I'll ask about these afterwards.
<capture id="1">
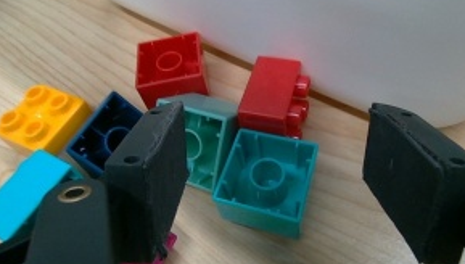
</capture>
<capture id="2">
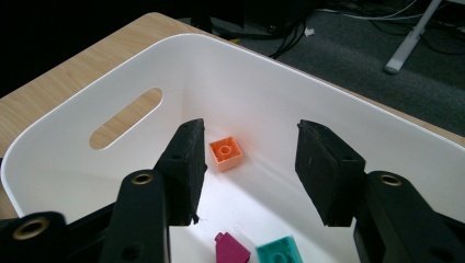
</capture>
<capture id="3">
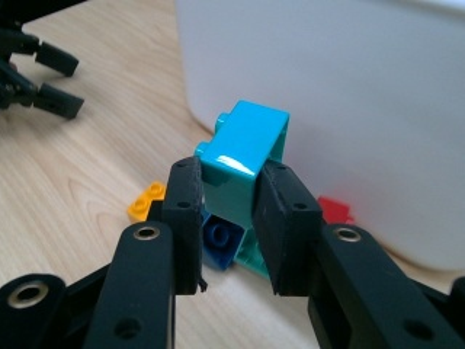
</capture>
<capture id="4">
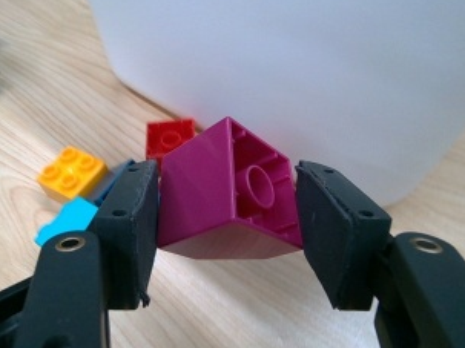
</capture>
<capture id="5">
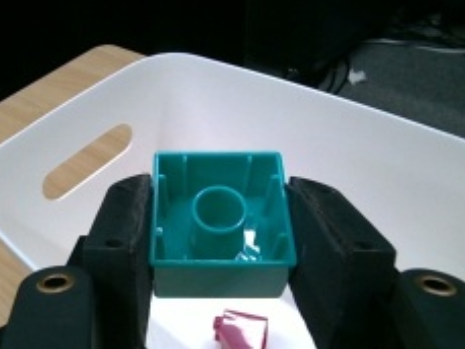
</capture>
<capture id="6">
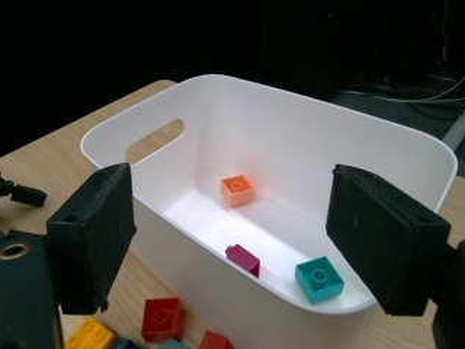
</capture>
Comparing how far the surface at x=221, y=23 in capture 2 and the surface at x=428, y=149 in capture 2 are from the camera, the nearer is the surface at x=428, y=149 in capture 2.
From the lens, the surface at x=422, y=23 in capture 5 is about 204.8cm away.
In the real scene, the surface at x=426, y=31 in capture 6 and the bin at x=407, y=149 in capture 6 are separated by 189.7cm, point to point.
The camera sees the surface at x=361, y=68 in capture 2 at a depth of 136.2cm.
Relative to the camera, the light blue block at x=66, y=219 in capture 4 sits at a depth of 16.3cm.
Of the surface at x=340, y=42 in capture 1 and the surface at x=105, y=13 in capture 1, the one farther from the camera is the surface at x=105, y=13 in capture 1.
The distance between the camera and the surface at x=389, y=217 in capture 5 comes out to 28.3cm.
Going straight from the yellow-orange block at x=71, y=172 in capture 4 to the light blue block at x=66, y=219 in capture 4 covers 4.5cm.
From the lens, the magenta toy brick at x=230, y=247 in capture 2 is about 21.7cm away.
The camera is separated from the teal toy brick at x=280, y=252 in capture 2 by 22.1cm.
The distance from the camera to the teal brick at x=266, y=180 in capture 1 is 13.6cm.
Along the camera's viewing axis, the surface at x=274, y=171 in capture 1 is 13.3cm out.
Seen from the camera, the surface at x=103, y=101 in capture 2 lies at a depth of 19.8cm.
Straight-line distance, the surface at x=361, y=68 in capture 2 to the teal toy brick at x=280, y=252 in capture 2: 141.9cm.
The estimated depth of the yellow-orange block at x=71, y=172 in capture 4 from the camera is 19.8cm.
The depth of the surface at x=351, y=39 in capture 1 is 12.2cm.
